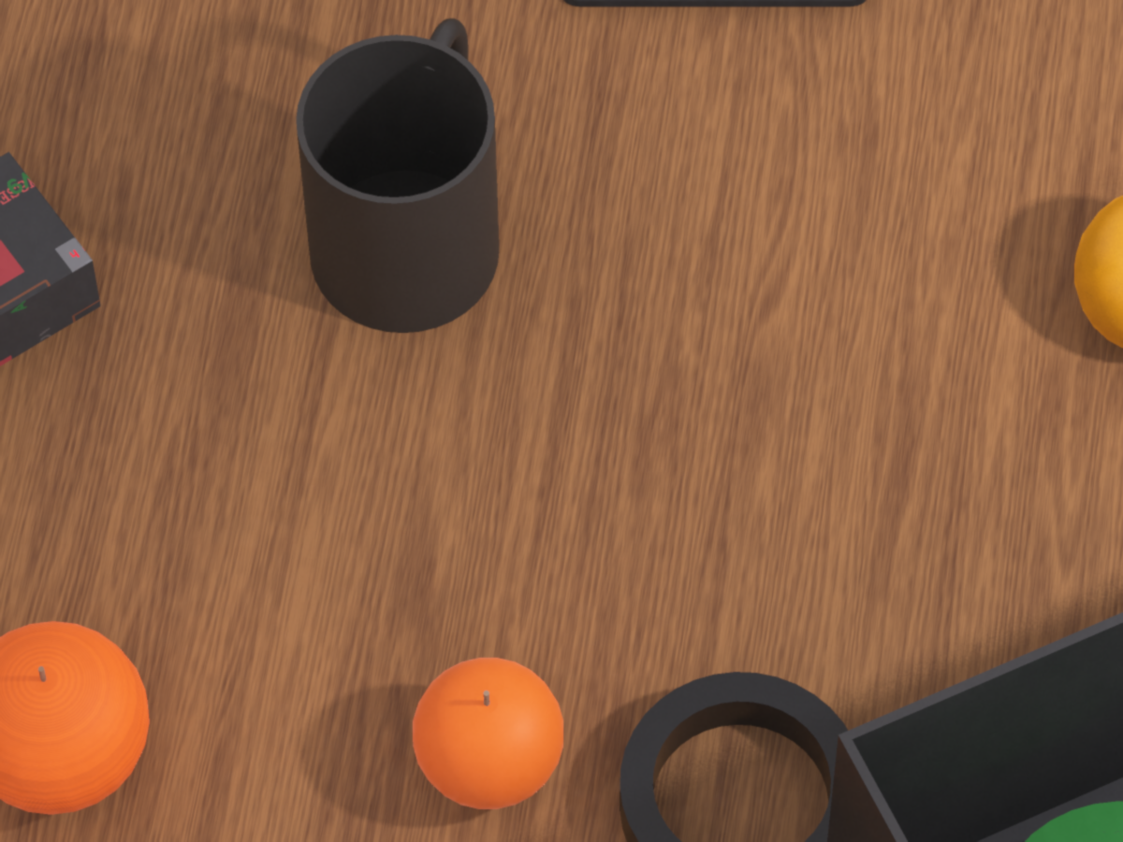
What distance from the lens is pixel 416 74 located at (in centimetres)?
216.7

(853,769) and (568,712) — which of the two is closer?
(853,769)

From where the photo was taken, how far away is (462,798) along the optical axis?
6.760 ft

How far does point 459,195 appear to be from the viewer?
83.38 inches

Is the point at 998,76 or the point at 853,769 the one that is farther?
the point at 998,76

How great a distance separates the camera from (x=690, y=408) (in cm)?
218.4

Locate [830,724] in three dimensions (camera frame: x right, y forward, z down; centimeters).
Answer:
(11.5, 208.2, 13.0)

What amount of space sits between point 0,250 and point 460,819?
33.5cm

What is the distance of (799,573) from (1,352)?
0.37 meters

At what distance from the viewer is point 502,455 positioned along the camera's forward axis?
7.131 feet

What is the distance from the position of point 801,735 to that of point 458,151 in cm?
32.1

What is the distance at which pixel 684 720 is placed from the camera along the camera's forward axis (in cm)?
208.5

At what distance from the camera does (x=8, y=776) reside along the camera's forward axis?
2.04 m

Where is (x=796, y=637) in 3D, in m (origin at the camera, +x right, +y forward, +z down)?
(0.103, 2.129, 0.095)

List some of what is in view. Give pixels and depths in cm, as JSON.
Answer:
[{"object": "mug", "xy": [400, 148], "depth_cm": 222.3}]

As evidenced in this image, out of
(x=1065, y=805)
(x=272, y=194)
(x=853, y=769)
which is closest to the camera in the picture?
(x=853, y=769)

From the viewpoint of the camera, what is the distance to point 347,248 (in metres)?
2.15

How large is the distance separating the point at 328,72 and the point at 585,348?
0.18 m
